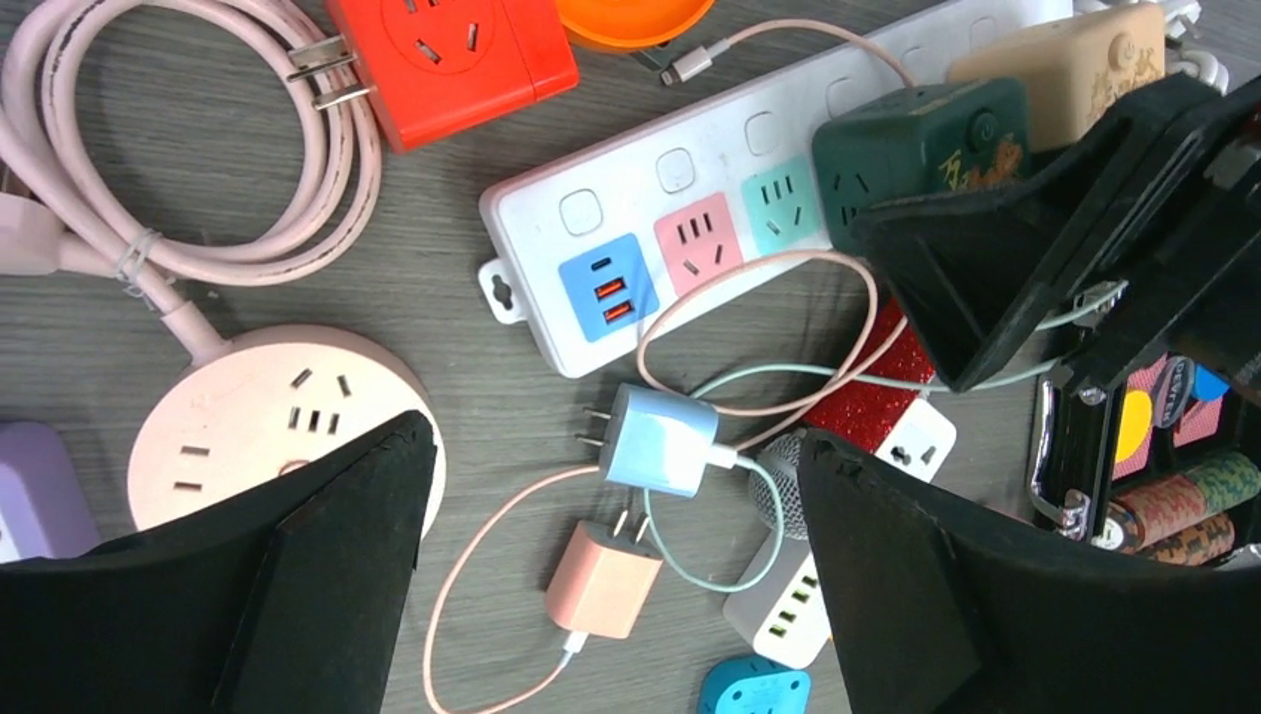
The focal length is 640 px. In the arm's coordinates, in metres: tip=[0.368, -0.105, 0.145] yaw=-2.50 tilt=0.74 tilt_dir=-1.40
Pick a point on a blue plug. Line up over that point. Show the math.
Blue plug: at (750, 684)
Where the gripper would land: (497, 336)
Gap right in the image: about 0.130 m
Gap up in the image: about -0.207 m
Image right, in the arm's axes = (cos(yaw), sin(yaw)) = (cos(-2.50), sin(-2.50)) = (-0.801, -0.598)
Image up, in the arm's axes = (-sin(yaw), cos(yaw)) = (0.598, -0.801)
Move = gap right * image right + gap up * image up = 0.130 * (-0.801, -0.598) + (-0.207) * (0.598, -0.801) = (-0.228, 0.088) m
Goal = tip + move = (0.368, -0.105) + (-0.228, 0.088) = (0.140, -0.017) m
Length of the move = sqrt((-0.228)^2 + 0.088^2) = 0.244 m
Lined up before the move (within 0.02 m)? 0.244 >= 0.02, so no
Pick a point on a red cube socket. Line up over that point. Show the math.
Red cube socket: at (461, 60)
Where the gripper would land: (497, 336)
Gap right in the image: about -0.019 m
Gap up in the image: about 0.094 m
Image right, in the arm's axes = (cos(yaw), sin(yaw)) = (cos(-2.50), sin(-2.50)) = (-0.801, -0.598)
Image up, in the arm's axes = (-sin(yaw), cos(yaw)) = (0.598, -0.801)
Move = gap right * image right + gap up * image up = -0.019 * (-0.801, -0.598) + 0.094 * (0.598, -0.801) = (0.071, -0.064) m
Goal = tip + move = (0.368, -0.105) + (0.071, -0.064) = (0.439, -0.169) m
Length of the move = sqrt(0.071^2 + (-0.064)^2) = 0.096 m
Lined up before the move (within 0.02 m)? 0.096 >= 0.02, so no
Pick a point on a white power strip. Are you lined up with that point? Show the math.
White power strip: at (684, 197)
Where the gripper would land: (497, 336)
Gap right in the image: about 0.070 m
Gap up in the image: about 0.057 m
Image right, in the arm's axes = (cos(yaw), sin(yaw)) = (cos(-2.50), sin(-2.50)) = (-0.801, -0.598)
Image up, in the arm's axes = (-sin(yaw), cos(yaw)) = (0.598, -0.801)
Move = gap right * image right + gap up * image up = 0.070 * (-0.801, -0.598) + 0.057 * (0.598, -0.801) = (-0.022, -0.088) m
Goal = tip + move = (0.368, -0.105) + (-0.022, -0.088) = (0.346, -0.193) m
Length of the move = sqrt((-0.022)^2 + (-0.088)^2) = 0.091 m
Lined up (within 0.02 m)? 0.091 >= 0.02, so no
